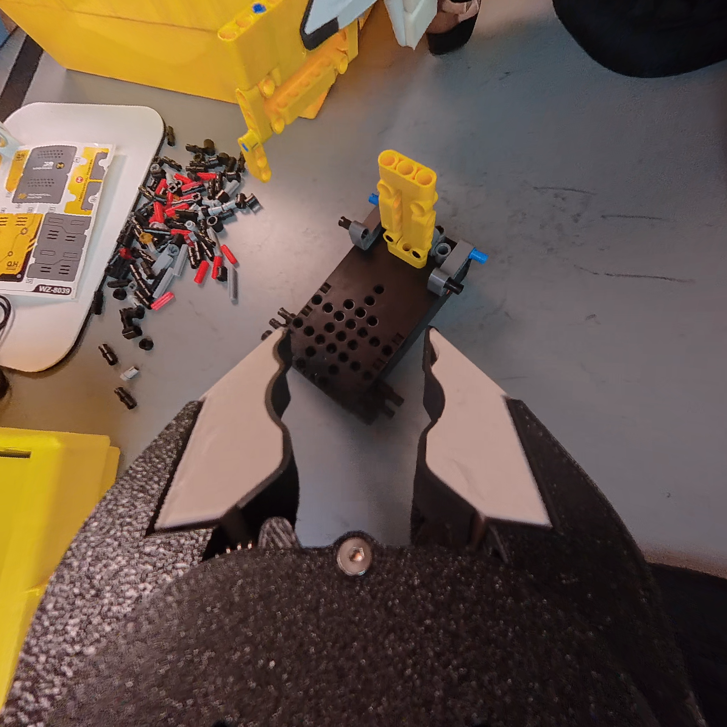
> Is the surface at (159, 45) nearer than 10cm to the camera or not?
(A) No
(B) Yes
(A)
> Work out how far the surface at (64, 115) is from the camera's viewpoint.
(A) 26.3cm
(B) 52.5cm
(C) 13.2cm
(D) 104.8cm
(A)
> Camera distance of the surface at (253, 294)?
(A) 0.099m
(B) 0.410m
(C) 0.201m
(C)
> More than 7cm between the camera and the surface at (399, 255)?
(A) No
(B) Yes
(B)
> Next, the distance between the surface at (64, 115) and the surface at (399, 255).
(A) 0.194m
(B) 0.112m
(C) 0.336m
(C)
